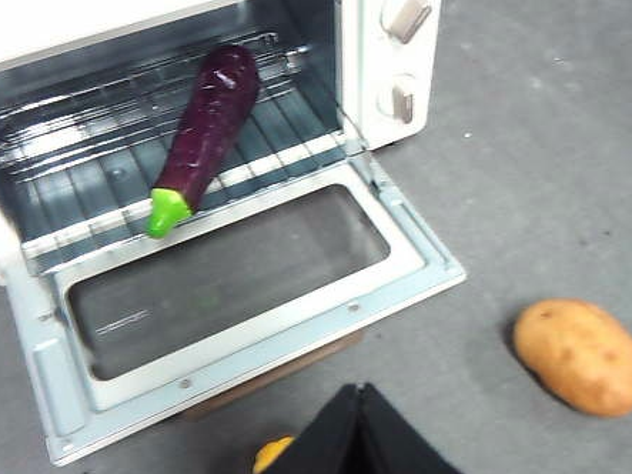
How far must the arm move sideways so the gripper is aligned with the potato located at [572, 344] in cm? Round it.
Answer: Right 14 cm.
What is the depth value of the green cap located at [170, 209] in cm? Round it.
Answer: 43 cm.
Relative move from jaws to the eggplant located at [224, 94] in cm? Round it.
Answer: Left 10 cm, up 3 cm, forward 39 cm.
Going 55 cm along the direction the fingers point: short of the potato located at [572, 344] still? True or false?
Answer: False.
What direction, left or right, puts the gripper in line with the green cap located at [170, 209]?
Answer: Left.
